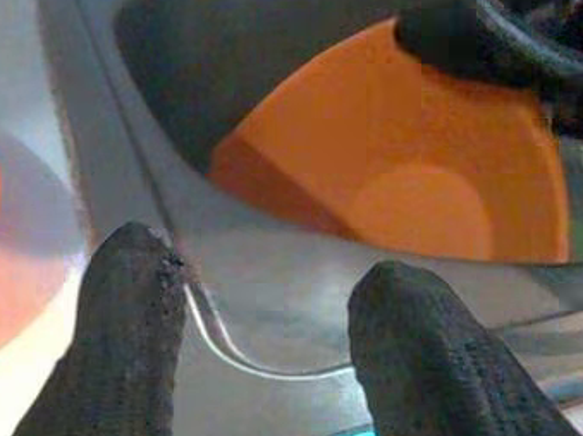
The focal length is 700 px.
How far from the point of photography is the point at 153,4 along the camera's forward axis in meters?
0.416

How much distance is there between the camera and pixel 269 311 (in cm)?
16.4

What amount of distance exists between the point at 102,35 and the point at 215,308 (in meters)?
0.221

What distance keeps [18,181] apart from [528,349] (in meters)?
0.165

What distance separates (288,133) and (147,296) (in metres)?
0.222

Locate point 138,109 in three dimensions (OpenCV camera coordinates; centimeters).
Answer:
(-6.0, -4.2, 26.6)

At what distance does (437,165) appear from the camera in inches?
10.99

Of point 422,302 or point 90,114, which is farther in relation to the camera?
point 90,114

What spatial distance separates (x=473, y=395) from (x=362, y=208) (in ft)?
0.759

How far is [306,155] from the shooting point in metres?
0.302

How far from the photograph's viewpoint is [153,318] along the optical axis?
81 millimetres

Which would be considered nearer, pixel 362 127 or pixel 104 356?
pixel 104 356

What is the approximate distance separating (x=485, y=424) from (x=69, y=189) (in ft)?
0.586

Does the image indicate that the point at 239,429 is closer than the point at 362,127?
Yes

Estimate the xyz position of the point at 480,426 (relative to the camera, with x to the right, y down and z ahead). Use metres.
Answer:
(0.018, 0.020, 0.066)

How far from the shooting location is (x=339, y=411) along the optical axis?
13.7cm

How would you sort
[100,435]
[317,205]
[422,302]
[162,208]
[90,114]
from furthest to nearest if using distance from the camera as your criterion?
[317,205]
[90,114]
[162,208]
[422,302]
[100,435]

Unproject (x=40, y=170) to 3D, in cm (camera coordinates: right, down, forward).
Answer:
(-8.6, -1.6, 23.0)

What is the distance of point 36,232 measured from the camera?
0.654 ft

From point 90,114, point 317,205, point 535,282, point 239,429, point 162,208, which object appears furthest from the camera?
point 317,205

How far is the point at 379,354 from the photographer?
0.090m

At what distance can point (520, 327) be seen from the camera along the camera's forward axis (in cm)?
16.0

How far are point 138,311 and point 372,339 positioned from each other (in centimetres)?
3.3
